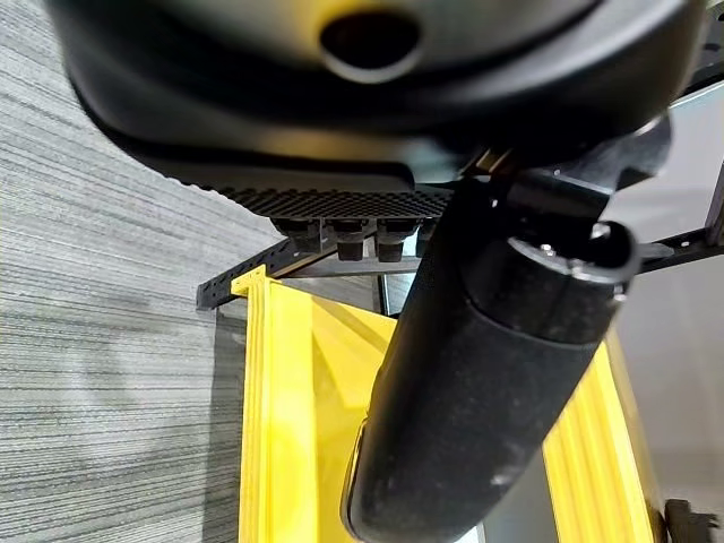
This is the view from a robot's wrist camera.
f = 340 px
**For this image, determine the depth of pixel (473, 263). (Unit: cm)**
7.3

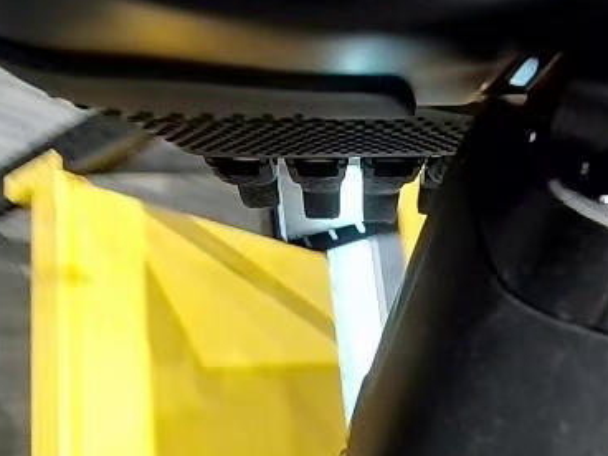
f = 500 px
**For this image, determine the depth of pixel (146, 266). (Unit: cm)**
57.0

